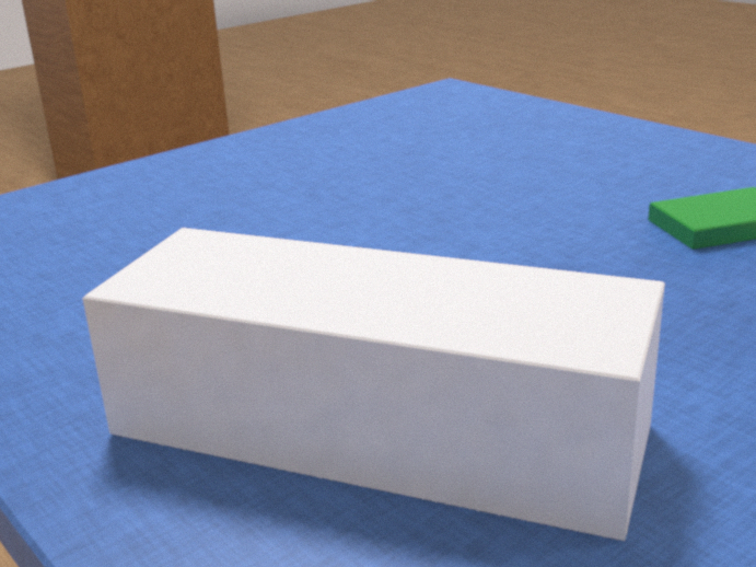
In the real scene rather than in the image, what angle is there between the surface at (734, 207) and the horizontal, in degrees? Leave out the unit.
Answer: 0
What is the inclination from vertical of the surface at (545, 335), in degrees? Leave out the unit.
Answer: 90
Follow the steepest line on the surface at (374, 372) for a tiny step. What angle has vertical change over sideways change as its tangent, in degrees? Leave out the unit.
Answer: 90
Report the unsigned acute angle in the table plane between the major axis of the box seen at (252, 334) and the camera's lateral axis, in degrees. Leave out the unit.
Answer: 21
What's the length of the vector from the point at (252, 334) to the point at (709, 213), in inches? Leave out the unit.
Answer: 12
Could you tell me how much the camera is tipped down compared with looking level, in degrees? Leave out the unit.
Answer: 25
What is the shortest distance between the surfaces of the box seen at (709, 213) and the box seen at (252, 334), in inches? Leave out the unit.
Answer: 7
